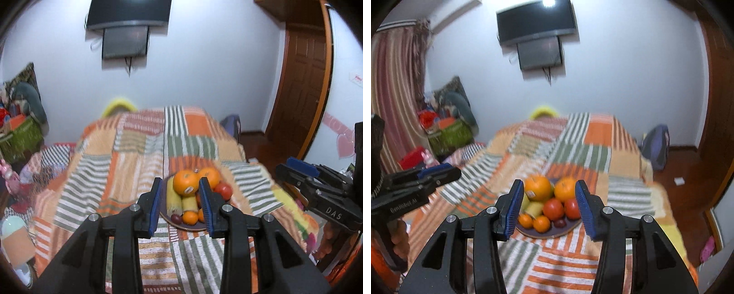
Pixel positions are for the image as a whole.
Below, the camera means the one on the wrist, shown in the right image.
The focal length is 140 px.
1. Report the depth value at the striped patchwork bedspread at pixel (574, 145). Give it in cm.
The depth is 54 centimetres.
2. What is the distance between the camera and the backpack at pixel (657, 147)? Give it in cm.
105 centimetres, roughly.
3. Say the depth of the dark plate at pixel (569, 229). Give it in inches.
Around 10 inches.
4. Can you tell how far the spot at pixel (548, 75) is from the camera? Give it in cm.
The camera is 119 centimetres from the spot at pixel (548, 75).
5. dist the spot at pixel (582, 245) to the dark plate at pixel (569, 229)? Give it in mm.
I'd say 46 millimetres.
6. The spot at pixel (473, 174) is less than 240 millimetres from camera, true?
No.
